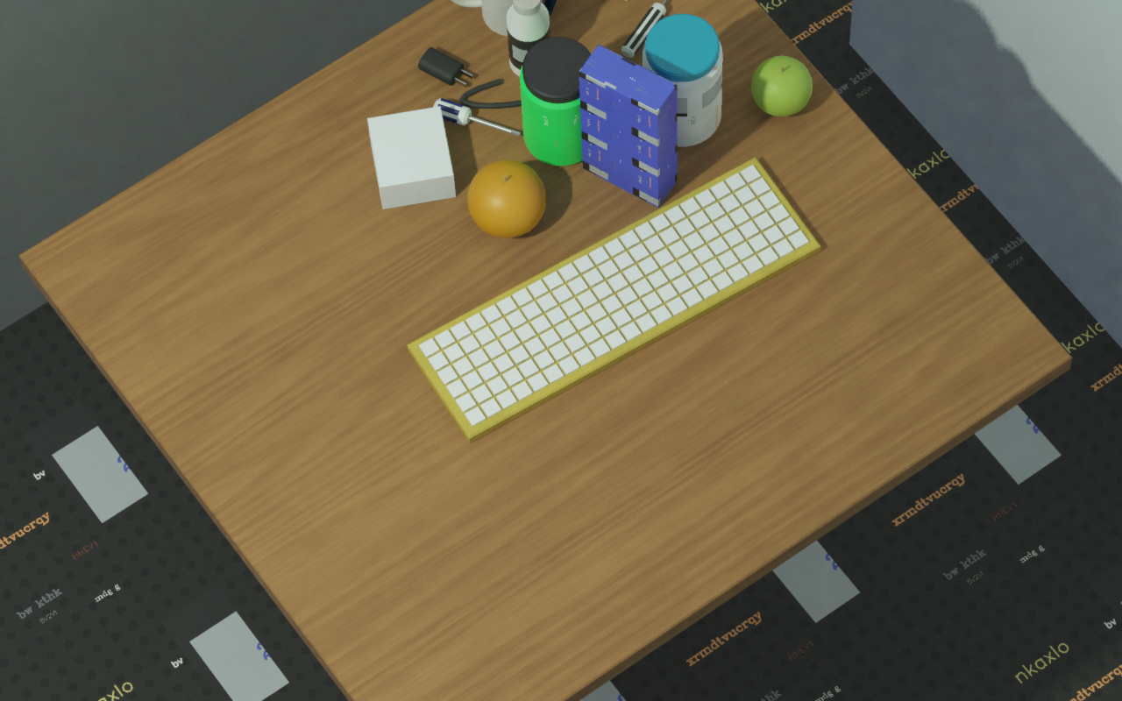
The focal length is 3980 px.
### how far away is the bottle @ 525,29 from the camera in this shot
(in metres)
4.27

### Could you check if the jar @ 553,100 is closer to the camera than 3 metres?
No

### Verify: the keyboard @ 613,299 has smaller depth from the camera than point 773,6.
Yes

